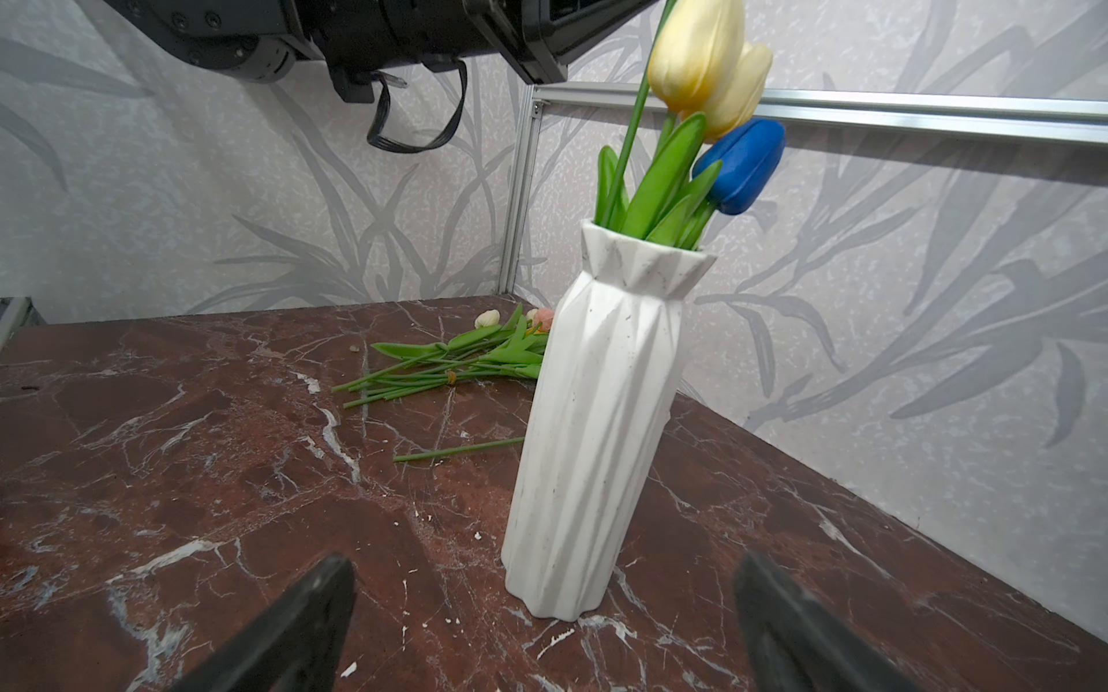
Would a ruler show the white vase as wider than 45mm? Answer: yes
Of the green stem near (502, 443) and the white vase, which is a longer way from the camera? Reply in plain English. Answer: The green stem is further.
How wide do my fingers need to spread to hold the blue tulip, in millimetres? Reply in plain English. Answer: It measures about 29mm.
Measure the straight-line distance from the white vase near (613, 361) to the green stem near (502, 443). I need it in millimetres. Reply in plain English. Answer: Approximately 255mm.
